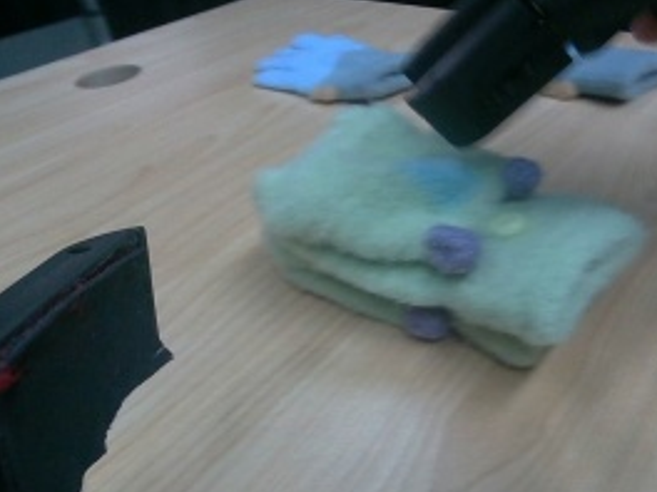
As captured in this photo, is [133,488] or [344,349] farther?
[344,349]

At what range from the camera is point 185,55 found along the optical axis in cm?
44.9

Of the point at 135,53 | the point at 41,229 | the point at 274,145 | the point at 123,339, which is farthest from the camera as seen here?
the point at 135,53

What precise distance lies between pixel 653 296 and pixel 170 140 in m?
0.261

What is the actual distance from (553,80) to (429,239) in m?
0.054

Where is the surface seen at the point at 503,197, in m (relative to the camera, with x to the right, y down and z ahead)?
(0.055, -0.015, 0.165)

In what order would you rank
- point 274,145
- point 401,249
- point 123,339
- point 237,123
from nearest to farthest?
point 123,339 < point 401,249 < point 274,145 < point 237,123

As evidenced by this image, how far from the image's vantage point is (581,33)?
121 millimetres

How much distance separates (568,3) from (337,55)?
26.4 centimetres

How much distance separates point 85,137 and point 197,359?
21.7cm

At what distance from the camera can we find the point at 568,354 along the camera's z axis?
163 millimetres

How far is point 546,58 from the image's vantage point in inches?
5.26

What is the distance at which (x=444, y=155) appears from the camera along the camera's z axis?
0.174 metres

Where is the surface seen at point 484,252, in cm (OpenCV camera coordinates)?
(4.5, 0.2, 15.2)

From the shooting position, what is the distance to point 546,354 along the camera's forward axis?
0.164m

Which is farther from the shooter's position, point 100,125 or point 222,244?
point 100,125

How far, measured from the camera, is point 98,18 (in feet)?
4.943

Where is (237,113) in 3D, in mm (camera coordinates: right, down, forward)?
(-56, -84, 342)

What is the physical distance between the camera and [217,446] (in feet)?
0.507

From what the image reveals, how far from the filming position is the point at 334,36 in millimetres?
403

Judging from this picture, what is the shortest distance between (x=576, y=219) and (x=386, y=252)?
2.21 inches

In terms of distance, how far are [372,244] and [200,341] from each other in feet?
0.231

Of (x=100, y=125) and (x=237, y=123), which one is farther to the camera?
(x=100, y=125)
